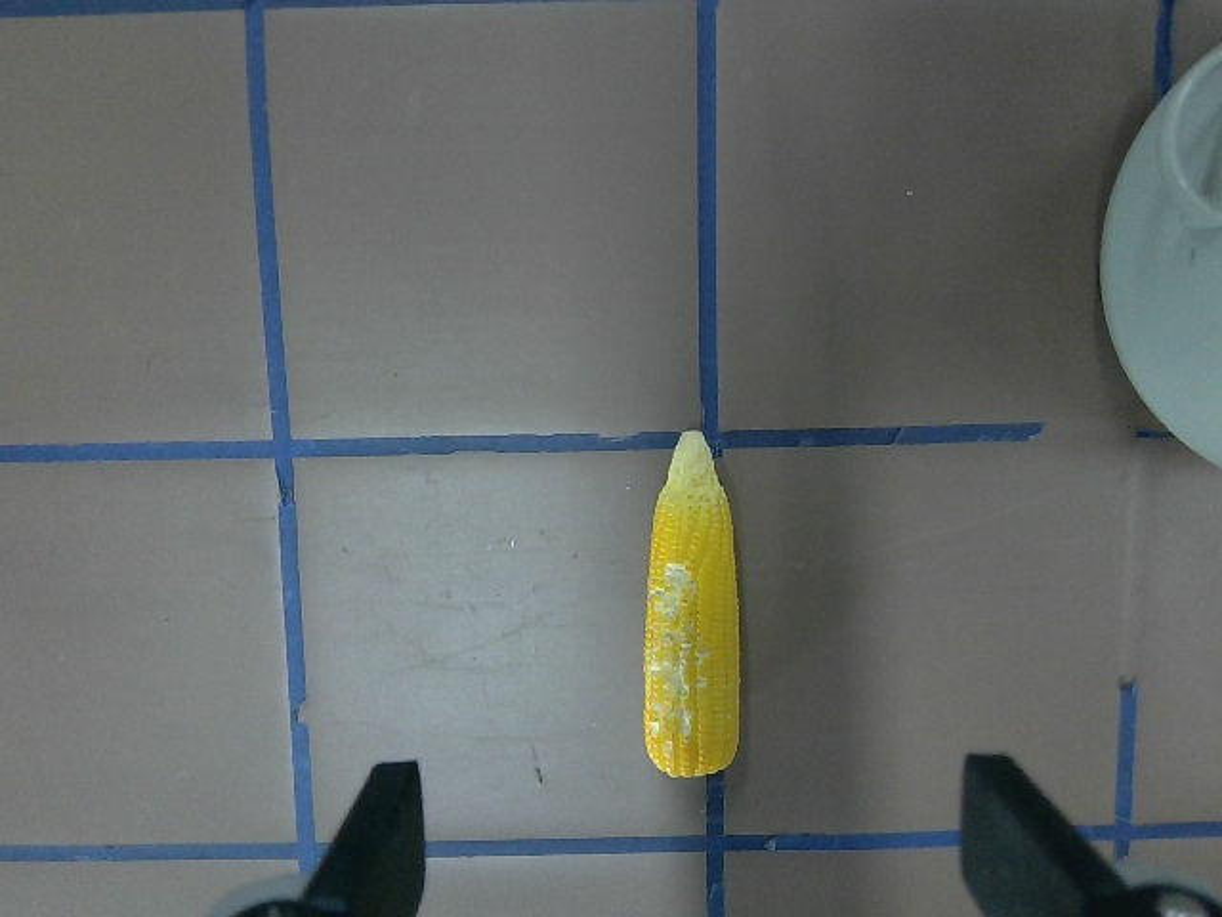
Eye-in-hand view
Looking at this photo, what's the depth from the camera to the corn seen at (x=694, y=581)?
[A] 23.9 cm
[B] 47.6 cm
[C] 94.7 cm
B
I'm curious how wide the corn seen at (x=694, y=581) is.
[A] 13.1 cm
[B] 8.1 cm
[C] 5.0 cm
C
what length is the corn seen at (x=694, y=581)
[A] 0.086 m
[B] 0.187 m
B
